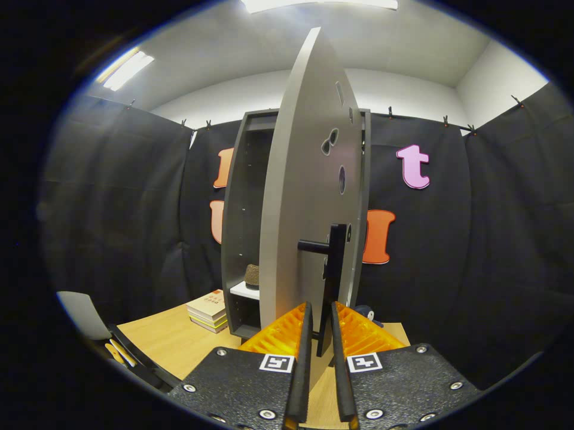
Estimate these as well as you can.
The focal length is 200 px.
Input: which one is more distant the brown shoe at (252,274) or the surface at (413,306)
Output: surface at (413,306)
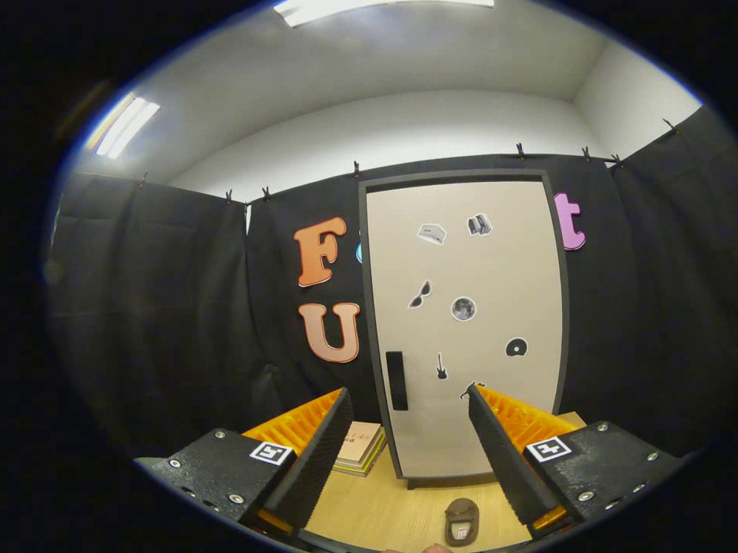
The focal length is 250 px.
Input: which one is more distant the surface at (600,305) or the dark vertical handle at (397,380)
Output: surface at (600,305)
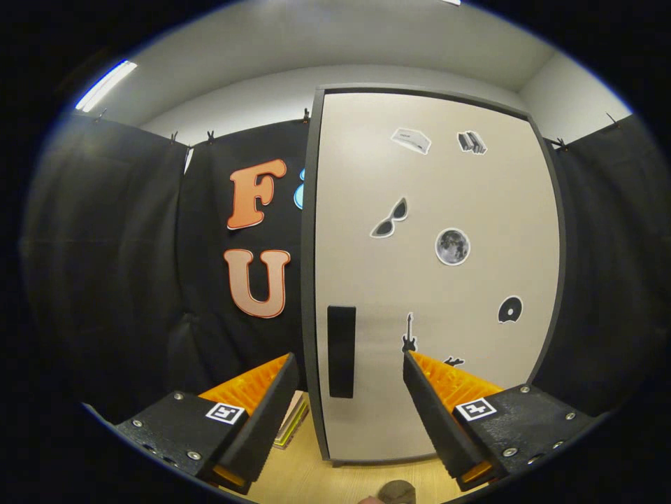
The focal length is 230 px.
Input: which one is more distant the surface at (409,207) or the surface at (289,299)
Output: surface at (289,299)
